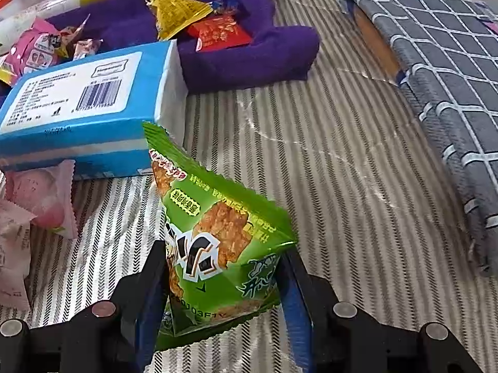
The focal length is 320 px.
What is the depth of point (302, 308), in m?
0.079
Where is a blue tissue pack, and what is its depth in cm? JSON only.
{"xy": [83, 111], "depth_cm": 18.5}
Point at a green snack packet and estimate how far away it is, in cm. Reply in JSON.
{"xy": [228, 236], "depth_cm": 8.4}
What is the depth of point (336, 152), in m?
0.213
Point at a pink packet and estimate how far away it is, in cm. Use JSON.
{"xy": [43, 192], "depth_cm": 19.5}
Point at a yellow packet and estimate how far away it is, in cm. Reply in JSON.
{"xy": [177, 12], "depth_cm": 30.3}
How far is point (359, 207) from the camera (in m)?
0.183
